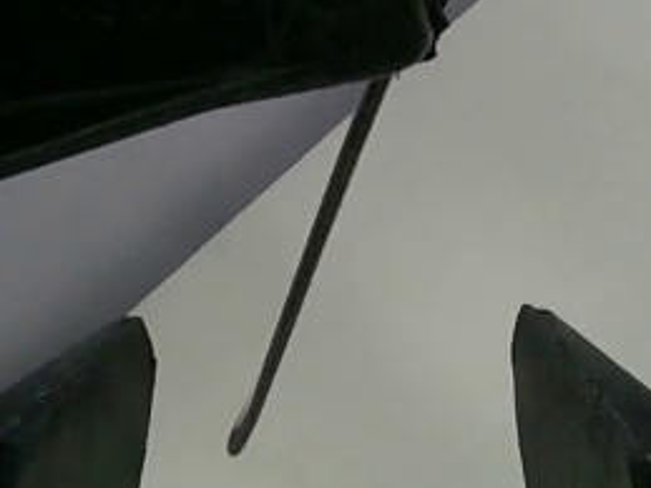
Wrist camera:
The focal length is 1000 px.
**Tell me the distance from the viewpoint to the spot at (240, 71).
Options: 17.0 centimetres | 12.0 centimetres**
12.0 centimetres

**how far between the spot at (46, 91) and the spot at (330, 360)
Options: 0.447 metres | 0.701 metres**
0.447 metres

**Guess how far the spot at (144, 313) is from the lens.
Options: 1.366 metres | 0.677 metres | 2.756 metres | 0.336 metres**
0.677 metres

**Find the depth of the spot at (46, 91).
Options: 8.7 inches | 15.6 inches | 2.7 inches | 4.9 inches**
4.9 inches

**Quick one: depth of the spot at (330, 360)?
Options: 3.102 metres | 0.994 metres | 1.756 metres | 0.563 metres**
0.563 metres

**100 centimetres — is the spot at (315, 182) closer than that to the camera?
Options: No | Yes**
Yes

